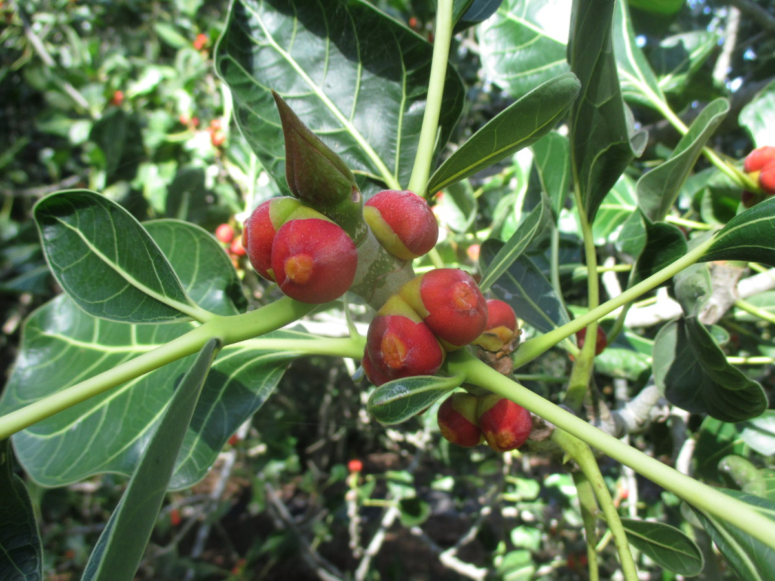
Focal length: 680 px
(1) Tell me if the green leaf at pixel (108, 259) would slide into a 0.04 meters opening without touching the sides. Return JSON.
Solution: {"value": true}
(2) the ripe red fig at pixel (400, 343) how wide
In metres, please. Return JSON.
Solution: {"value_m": 0.016}
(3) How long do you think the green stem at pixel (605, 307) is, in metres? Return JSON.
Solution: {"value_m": 0.052}
